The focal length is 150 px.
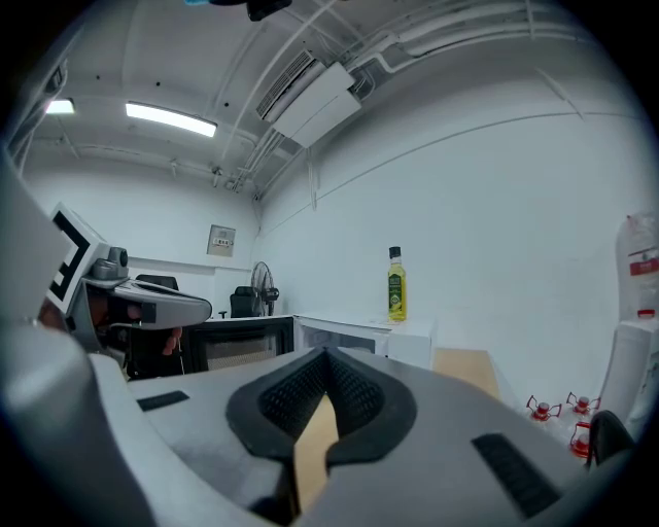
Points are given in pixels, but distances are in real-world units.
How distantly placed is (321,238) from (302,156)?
1.437m

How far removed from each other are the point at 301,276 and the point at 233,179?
7.455 ft

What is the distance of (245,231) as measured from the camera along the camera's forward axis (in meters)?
2.673

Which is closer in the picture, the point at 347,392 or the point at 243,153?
the point at 347,392

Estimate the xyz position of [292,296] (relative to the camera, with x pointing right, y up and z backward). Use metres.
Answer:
(-0.433, -0.348, -1.760)

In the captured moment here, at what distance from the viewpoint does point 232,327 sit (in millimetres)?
377

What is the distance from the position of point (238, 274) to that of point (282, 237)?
1.225 meters

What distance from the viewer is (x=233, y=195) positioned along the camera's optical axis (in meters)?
2.530

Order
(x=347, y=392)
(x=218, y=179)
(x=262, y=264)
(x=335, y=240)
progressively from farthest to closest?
(x=218, y=179) > (x=262, y=264) > (x=335, y=240) > (x=347, y=392)

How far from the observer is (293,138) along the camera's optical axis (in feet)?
4.894

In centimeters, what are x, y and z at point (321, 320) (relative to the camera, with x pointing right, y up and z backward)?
(-2.5, -15.5, -43.6)

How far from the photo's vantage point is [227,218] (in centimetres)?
244.9

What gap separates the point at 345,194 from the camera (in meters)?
1.385

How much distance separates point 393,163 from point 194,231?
2939 millimetres

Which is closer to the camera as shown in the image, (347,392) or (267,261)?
(347,392)

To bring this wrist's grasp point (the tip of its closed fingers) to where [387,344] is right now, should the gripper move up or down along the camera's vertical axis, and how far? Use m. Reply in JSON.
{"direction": "down", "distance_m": 0.115}

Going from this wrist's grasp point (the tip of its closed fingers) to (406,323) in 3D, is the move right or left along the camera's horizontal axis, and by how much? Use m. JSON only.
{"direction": "right", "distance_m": 0.191}

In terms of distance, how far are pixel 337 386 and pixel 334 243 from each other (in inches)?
53.31

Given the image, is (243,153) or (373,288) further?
(243,153)

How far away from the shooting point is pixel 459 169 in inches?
28.64

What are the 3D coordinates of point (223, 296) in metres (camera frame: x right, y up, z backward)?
(-1.828, -0.515, -2.354)

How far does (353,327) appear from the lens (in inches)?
14.46

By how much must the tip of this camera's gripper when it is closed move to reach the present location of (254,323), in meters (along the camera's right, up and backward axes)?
(-0.215, -0.114, -0.312)

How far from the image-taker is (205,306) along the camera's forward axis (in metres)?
0.142

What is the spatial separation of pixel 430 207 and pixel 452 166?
337mm

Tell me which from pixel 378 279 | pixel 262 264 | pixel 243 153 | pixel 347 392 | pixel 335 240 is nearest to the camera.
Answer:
pixel 347 392

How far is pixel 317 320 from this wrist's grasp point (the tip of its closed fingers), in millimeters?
357
